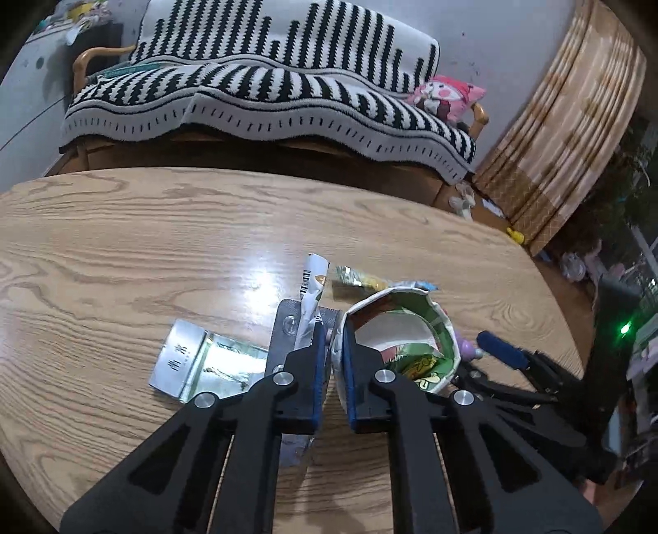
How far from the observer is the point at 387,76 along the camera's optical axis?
1007mm

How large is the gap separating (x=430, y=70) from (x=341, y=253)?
1429 mm

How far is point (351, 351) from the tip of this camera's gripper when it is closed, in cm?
3.5

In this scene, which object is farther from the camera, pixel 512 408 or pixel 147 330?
pixel 147 330

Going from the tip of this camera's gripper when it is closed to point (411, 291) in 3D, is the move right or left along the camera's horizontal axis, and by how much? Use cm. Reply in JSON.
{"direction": "right", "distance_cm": 5.0}

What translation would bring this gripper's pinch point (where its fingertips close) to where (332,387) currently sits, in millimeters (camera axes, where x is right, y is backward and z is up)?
(2, -42, -56)

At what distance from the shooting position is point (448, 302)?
26.6cm

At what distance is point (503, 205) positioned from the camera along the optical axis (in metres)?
1.735

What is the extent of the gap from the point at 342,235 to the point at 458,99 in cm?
102.5

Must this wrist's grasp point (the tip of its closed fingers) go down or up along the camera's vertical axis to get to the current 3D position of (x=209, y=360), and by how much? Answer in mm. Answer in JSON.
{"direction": "down", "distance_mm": 28}

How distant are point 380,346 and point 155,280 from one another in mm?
189

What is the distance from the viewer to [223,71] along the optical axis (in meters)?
0.605

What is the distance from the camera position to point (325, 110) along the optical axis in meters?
0.668

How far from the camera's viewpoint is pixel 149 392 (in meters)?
0.127

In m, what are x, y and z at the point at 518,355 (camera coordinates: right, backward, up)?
(0.168, -0.169, -0.079)

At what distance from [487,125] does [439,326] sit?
2178 millimetres

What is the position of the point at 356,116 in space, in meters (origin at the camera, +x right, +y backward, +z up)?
(0.083, -0.700, 0.476)

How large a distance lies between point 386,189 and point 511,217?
1315 millimetres

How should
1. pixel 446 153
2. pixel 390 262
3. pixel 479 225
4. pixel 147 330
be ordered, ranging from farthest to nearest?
1. pixel 446 153
2. pixel 479 225
3. pixel 390 262
4. pixel 147 330

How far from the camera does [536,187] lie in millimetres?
1406

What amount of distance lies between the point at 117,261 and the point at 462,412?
272mm

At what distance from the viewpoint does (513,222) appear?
5.397 ft

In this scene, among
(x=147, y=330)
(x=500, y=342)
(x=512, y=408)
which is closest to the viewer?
(x=512, y=408)

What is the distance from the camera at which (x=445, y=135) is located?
806 mm

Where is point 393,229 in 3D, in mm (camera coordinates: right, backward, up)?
(82, -321, 49)

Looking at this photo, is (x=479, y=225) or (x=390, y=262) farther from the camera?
(x=479, y=225)

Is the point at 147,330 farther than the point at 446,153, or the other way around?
the point at 446,153
